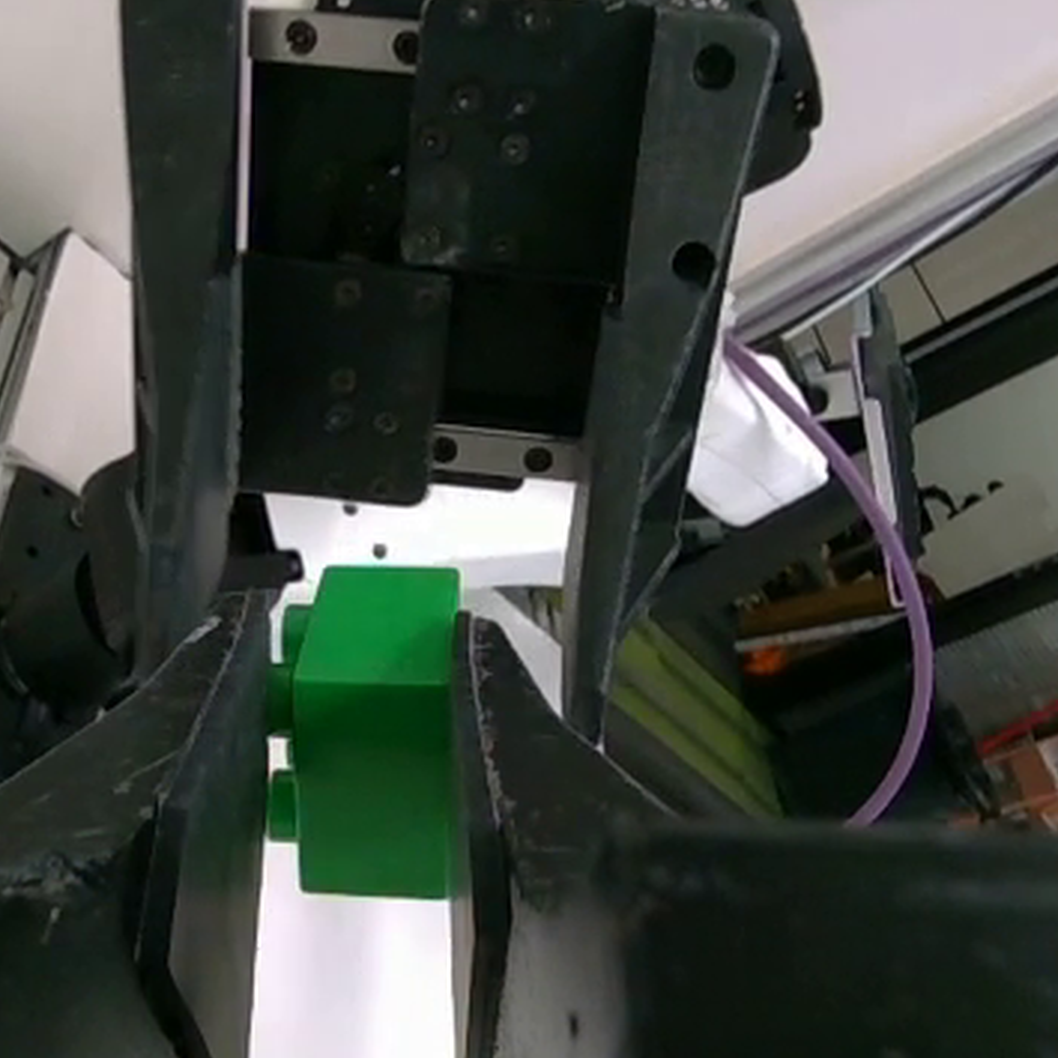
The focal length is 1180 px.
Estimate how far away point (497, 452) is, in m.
0.229
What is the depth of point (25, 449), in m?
0.604
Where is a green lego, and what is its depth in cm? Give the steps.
Location: (360, 688)
Edges: (356, 896), (367, 570)
Span in the image = √((367 - 356)² + (896 - 570)²) = 326 px
Physical span ≈ 4.1 cm
Depth = focal length · physical span / span in the image = 1180 · 4.1 / 326 = 14.8 cm
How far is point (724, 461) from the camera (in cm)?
48.0
